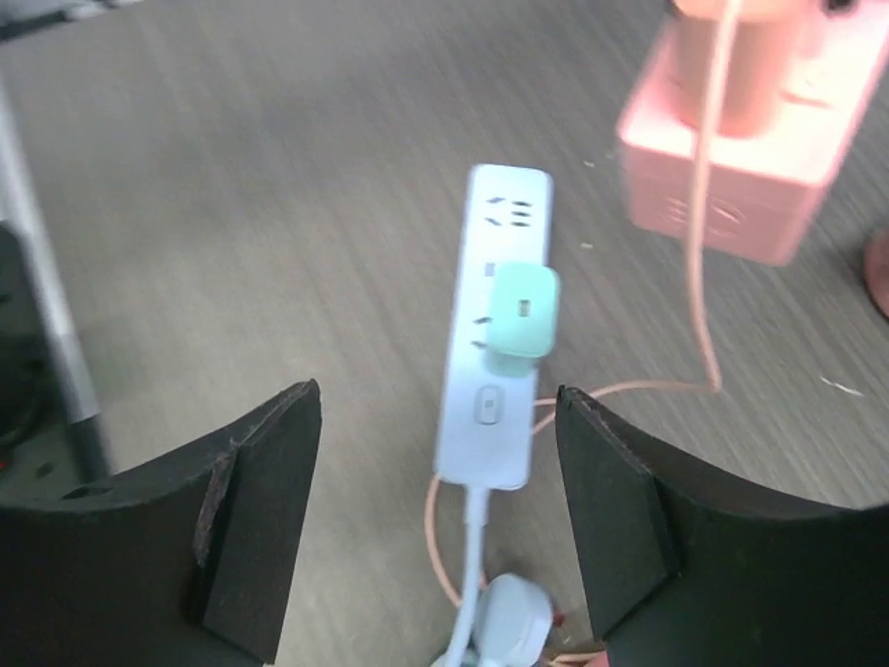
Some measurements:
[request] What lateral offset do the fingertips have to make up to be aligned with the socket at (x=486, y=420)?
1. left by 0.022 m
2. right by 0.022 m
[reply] 2
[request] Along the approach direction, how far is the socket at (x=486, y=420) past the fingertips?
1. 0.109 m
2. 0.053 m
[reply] 2
